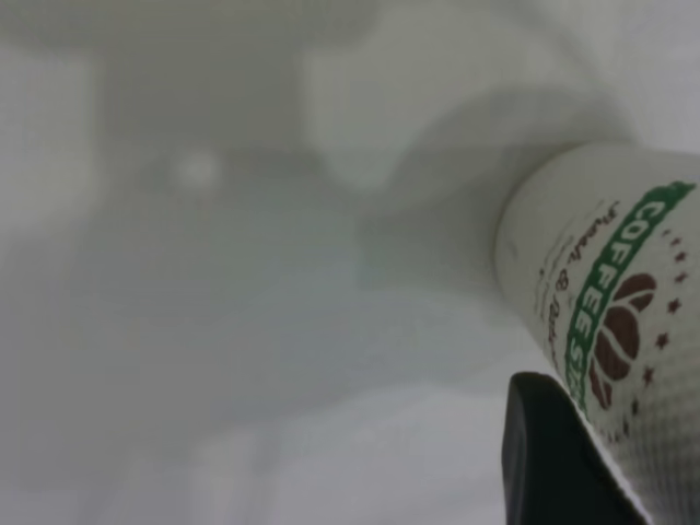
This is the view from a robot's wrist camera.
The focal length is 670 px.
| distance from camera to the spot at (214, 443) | 191 mm. |
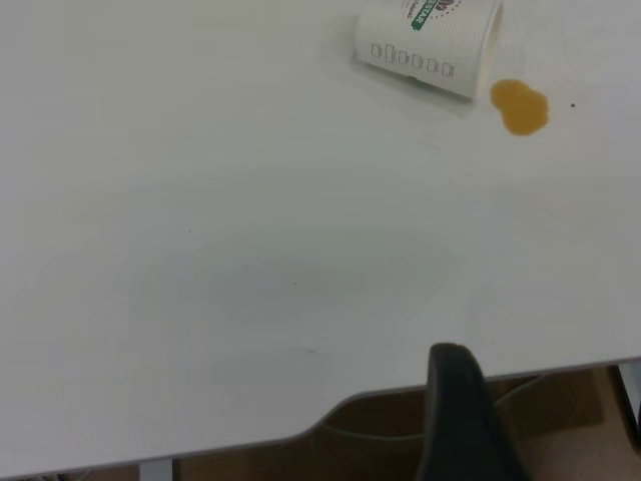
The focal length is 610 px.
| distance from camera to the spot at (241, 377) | 455 mm. |
